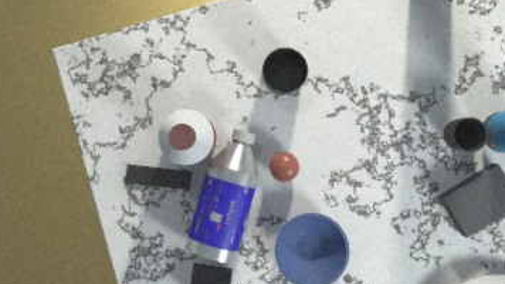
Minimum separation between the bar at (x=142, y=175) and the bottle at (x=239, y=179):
0.9 inches
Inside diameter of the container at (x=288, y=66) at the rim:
2.2 inches
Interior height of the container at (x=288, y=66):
2.1 inches
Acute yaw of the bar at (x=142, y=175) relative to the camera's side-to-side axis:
6°
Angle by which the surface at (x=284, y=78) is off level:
0°
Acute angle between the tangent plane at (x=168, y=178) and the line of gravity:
90°
